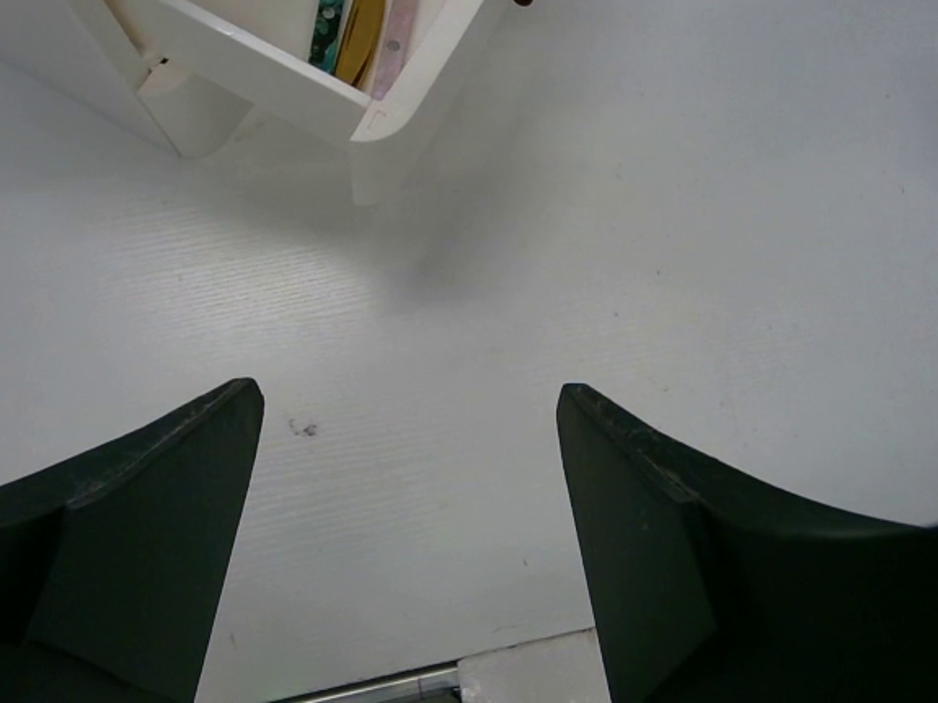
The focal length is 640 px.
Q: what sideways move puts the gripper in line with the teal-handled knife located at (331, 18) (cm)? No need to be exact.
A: Around 5 cm to the left.
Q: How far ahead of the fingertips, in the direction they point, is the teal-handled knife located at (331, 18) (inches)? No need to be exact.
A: 9 in from the fingertips.
